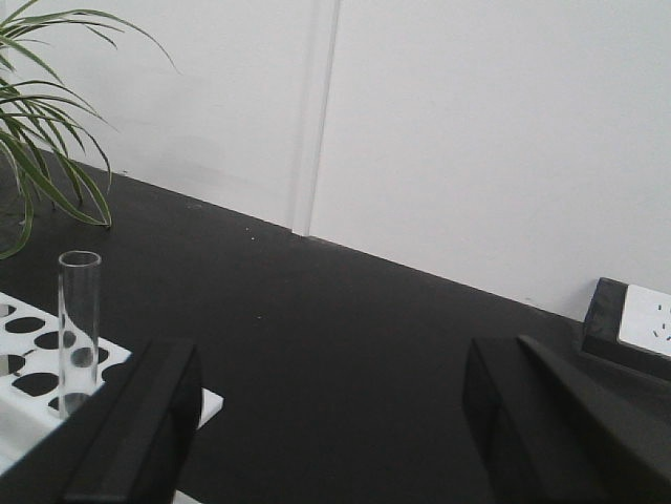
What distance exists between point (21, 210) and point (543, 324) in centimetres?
76.1

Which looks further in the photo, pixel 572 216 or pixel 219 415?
pixel 572 216

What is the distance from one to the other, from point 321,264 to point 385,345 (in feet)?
0.704

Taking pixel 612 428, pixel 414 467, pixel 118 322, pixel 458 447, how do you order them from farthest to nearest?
pixel 118 322 → pixel 458 447 → pixel 414 467 → pixel 612 428

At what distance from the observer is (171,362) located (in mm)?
97

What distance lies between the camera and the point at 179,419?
0.091 metres

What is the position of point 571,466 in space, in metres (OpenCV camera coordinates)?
(0.034, 0.033, 0.075)

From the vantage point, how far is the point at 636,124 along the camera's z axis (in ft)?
2.035

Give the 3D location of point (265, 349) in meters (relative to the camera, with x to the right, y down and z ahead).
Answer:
(-0.072, 0.116, 0.529)

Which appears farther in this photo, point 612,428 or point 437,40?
point 437,40

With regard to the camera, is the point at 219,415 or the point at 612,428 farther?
the point at 219,415

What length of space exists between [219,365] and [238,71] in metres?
0.530

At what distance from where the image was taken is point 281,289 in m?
0.660

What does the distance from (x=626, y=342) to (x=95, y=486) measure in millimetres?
656

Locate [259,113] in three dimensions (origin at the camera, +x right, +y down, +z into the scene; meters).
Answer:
(-0.126, -0.199, 0.848)

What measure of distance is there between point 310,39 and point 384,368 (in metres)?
0.502

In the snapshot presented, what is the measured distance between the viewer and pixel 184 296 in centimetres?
60.5

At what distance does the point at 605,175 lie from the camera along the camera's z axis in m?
0.648

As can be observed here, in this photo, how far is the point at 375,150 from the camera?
30.50 inches

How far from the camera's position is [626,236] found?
2.150 ft

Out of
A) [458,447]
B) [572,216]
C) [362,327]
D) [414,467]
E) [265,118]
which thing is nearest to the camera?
[414,467]

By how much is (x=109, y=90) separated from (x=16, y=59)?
263 mm

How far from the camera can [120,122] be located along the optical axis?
991mm
